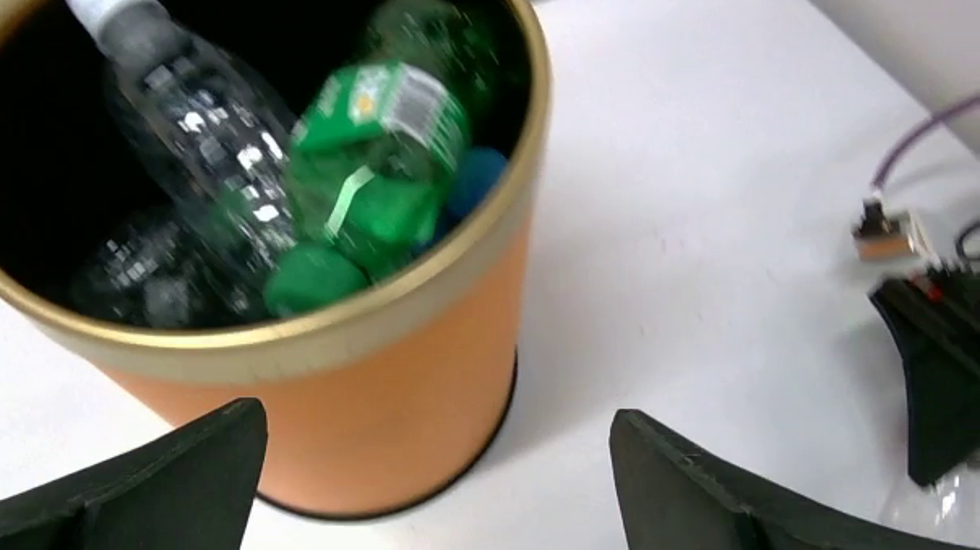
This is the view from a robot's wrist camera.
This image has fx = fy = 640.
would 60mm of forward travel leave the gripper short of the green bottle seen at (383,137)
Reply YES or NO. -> YES
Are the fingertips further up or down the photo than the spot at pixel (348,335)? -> In the photo, the fingertips appear further down.
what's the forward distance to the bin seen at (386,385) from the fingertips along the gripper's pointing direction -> Close to 6.0cm.
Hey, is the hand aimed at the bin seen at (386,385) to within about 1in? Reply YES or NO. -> NO
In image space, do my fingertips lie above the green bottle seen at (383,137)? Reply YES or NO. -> NO.
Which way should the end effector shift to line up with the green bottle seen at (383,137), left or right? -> Going by the photo, left.
